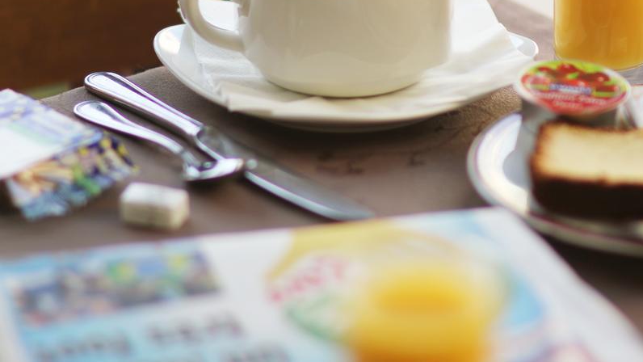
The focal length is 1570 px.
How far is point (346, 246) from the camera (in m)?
0.542
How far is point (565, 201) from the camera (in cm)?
57.9
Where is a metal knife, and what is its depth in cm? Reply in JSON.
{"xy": [228, 149], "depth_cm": 63.6}
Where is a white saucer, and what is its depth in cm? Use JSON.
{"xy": [193, 77], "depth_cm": 68.1}
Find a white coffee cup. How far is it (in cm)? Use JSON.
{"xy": [332, 18], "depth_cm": 64.4}
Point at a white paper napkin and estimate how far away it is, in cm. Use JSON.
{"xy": [435, 87], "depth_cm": 67.6}
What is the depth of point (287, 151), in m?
0.651
